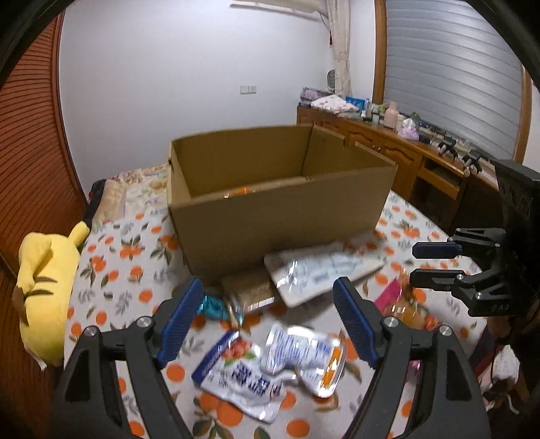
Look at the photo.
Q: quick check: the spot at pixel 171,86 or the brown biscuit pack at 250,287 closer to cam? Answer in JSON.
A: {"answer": "brown biscuit pack at 250,287"}
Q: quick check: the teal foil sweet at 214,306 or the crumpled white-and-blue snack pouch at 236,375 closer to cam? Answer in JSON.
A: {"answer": "crumpled white-and-blue snack pouch"}
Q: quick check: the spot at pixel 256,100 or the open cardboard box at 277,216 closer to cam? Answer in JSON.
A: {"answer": "open cardboard box at 277,216"}
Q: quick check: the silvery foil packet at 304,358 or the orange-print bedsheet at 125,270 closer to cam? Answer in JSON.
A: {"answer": "silvery foil packet"}
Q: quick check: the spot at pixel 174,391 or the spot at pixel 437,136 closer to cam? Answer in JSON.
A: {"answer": "spot at pixel 174,391"}
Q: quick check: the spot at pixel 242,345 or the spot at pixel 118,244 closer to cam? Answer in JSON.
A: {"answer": "spot at pixel 242,345"}
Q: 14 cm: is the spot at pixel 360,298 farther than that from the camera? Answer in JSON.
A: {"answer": false}
